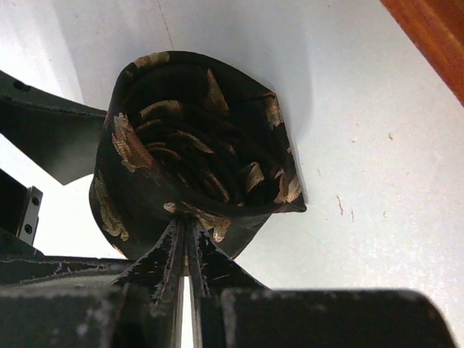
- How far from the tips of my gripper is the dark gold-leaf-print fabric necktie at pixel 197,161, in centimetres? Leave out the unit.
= 3.5
